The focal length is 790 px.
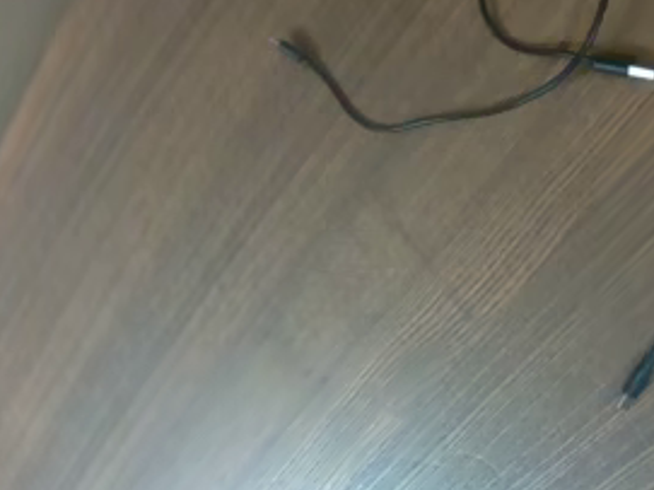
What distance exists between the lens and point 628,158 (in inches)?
13.95

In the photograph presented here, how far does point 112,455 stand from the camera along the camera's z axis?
56.3 centimetres

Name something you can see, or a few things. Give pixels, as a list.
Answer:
- short cable (466,112)

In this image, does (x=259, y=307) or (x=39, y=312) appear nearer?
(x=259, y=307)

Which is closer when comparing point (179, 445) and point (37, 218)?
point (179, 445)

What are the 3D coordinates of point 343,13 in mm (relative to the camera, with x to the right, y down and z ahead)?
(11, -129, 453)

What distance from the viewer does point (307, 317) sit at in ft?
1.52

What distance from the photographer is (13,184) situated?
0.63 meters

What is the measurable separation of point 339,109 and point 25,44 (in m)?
0.28

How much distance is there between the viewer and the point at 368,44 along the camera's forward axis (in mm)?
442

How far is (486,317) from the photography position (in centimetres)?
39.5

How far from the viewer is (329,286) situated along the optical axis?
0.45m

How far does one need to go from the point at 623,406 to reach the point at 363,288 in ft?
0.52

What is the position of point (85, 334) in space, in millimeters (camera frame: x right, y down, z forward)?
(-169, 65, 579)

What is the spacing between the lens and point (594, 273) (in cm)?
36.2

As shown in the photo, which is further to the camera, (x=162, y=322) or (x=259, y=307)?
(x=162, y=322)

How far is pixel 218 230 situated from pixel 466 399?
0.20 m

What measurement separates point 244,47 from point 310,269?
5.60 inches
